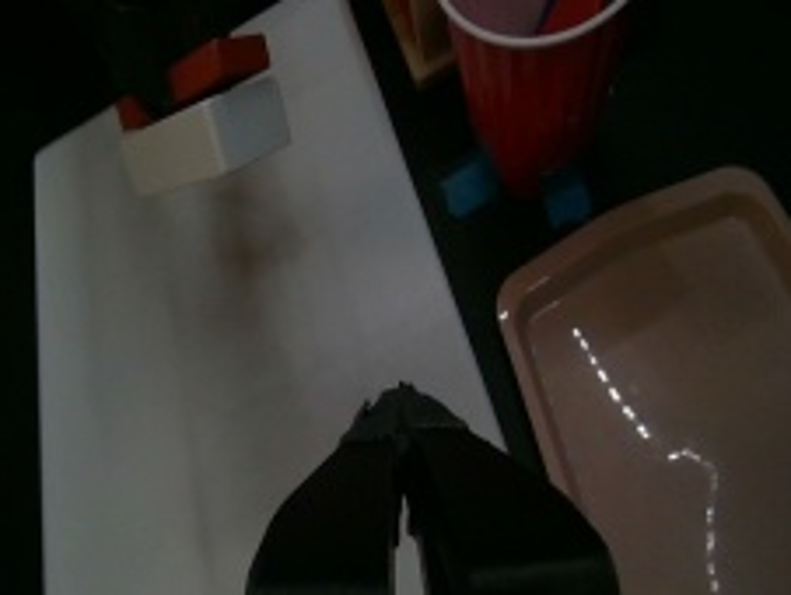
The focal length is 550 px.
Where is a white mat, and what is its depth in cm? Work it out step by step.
Position in the image: (222, 428)
Edge pixels: (39, 441), (451, 293)
Span in pixels = sqrt((451 - 39)**2 + (441 - 293)**2) = 438 px
Physical span ~ 26.7 cm
Depth = focal length * physical span / span in pixels = 550 * 26.7 / 438 = 33.5 cm
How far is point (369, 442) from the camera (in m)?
0.110
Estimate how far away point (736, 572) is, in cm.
22.6
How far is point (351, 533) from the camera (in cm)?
8.3
